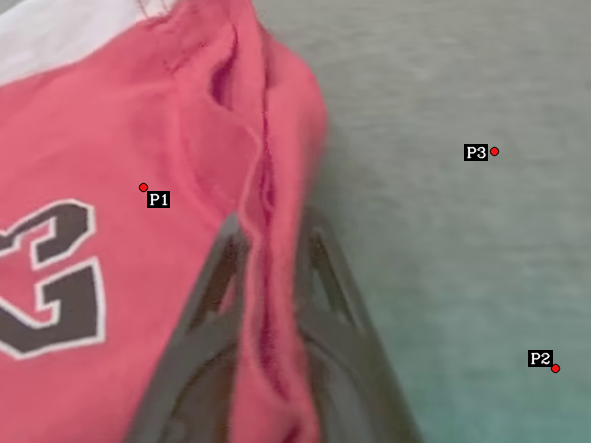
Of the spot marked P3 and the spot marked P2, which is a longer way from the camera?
Between the spot marked P3 and the spot marked P2, the greater distance from the camera belongs to the spot marked P3.
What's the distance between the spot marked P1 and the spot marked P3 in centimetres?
Between the spot marked P1 and the spot marked P3, the distance is 7.3 cm.
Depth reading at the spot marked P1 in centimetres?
The range from the camera to the spot marked P1 is 13.0 cm.
